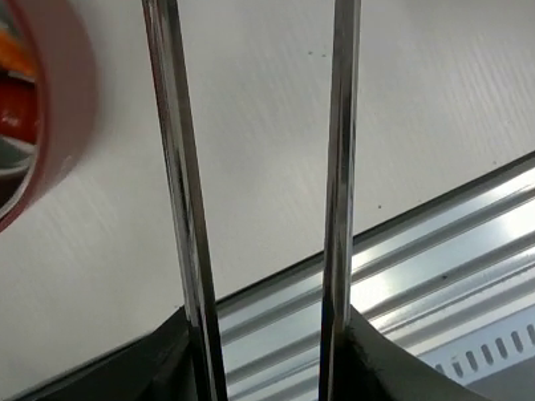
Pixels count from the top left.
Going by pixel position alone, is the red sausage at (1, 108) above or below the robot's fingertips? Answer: The red sausage at (1, 108) appears above the robot's fingertips in the picture.
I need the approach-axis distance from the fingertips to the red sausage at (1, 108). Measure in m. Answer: 0.138m from the fingertips.
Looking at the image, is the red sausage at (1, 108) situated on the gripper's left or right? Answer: I'm going with left.
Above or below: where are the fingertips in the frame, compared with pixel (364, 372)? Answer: The fingertips appear above pixel (364, 372) in the frame.
